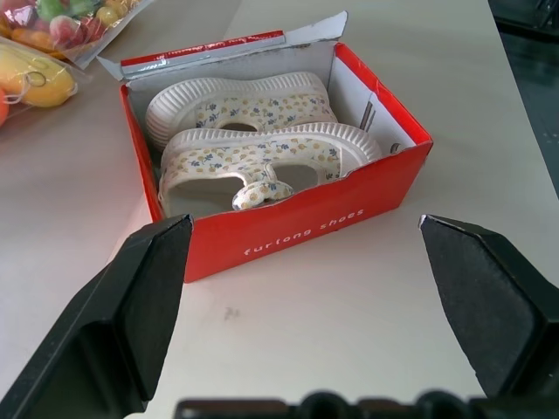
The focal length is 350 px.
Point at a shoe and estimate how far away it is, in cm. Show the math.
Position in the image: (276, 102)
Opposite edges: (146, 119), (326, 90)
Size in pixels = √((326 - 146)² + (119 - 90)²) = 182 px
Actual size ≈ 14.8 cm
Depth = focal length · actual size / size in pixels = 350 · 14.8 / 182 = 28.5 cm
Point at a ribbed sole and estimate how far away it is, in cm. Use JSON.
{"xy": [173, 102], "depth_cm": 24.4}
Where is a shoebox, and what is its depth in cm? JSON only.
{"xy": [230, 237], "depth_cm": 20.5}
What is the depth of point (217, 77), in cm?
27.1
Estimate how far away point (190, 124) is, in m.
0.247
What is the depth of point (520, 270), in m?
0.067
